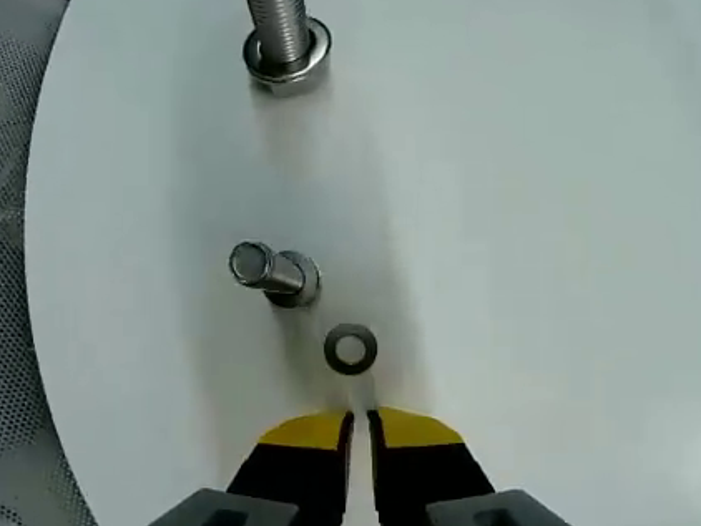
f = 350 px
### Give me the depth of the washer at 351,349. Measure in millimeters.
124 mm

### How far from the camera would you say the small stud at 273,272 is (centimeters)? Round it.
7 cm

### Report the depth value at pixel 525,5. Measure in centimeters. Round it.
14 cm

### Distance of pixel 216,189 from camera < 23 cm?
yep

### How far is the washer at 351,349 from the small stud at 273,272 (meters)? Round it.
0.06 m

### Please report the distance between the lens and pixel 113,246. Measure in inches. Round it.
5 in

